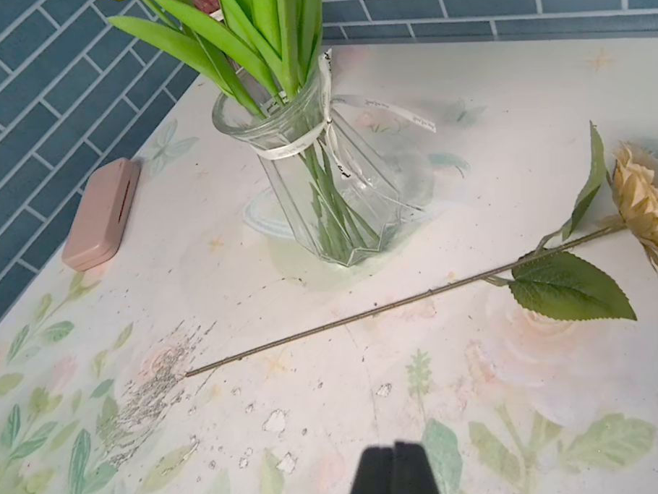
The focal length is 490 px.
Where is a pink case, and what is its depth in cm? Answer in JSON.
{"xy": [97, 229], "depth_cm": 63.9}
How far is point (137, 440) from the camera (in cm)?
46.0
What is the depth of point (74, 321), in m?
0.593
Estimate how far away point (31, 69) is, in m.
0.691
